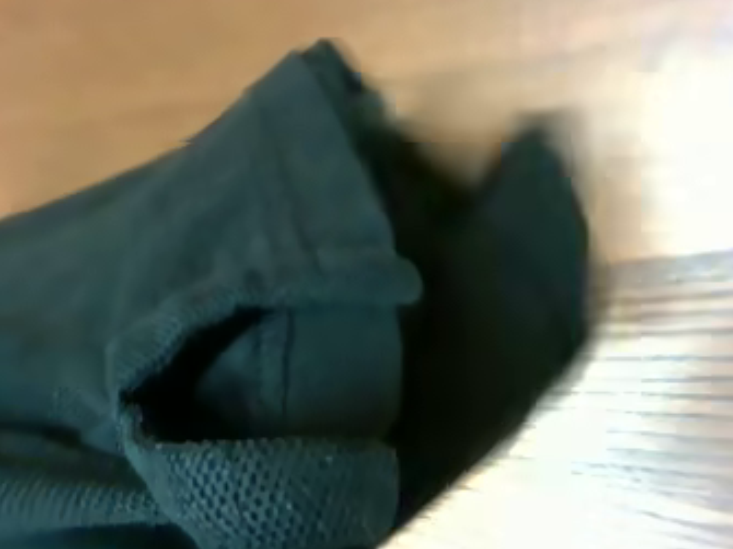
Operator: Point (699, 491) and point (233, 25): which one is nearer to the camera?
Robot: Point (699, 491)
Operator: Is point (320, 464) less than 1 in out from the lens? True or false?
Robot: False
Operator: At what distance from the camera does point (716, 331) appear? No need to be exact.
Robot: Approx. 13 in
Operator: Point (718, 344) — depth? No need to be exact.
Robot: Approx. 13 in
